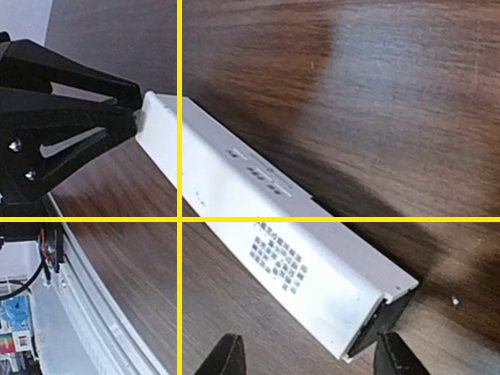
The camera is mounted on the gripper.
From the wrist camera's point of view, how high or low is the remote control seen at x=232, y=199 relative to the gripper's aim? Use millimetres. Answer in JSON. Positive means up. {"up_mm": 14}
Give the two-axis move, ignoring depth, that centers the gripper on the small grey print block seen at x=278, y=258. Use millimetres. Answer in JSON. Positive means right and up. {"right_mm": -10, "up_mm": 4}
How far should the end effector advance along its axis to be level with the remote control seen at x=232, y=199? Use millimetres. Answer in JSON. {"value_mm": 56}
